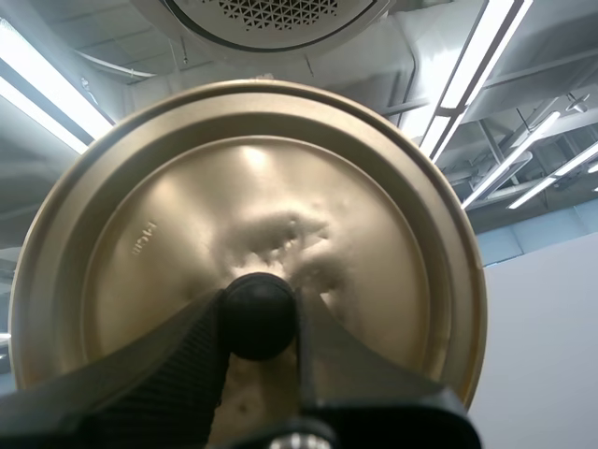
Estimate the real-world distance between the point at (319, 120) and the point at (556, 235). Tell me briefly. Around 5.97 meters, point to point.
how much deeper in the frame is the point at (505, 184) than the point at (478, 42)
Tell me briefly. About 3.32 meters.
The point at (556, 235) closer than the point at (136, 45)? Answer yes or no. no
